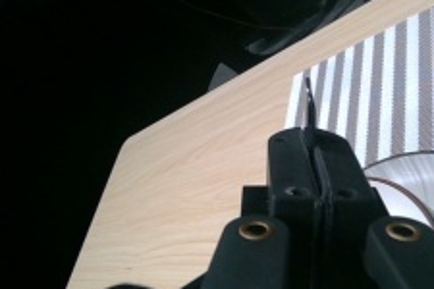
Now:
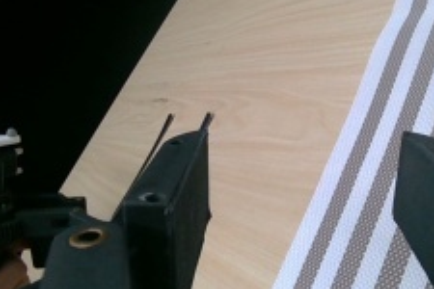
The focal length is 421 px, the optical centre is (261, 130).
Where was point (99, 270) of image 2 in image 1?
on the gripper
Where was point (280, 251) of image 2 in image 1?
out of view
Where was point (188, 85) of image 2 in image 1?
out of view
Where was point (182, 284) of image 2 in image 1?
on the gripper
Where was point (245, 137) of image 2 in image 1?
out of view
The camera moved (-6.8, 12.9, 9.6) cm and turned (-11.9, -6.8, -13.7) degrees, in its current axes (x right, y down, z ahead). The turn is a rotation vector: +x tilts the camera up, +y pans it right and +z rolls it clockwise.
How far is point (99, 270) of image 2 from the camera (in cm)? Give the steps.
Same point in image 1: it moves with the camera, so can't triangulate
Estimated depth: about 6.0 cm
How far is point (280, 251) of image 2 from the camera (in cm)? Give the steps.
Same point in image 1: out of view, so can't triangulate
Estimated depth: about 24.1 cm
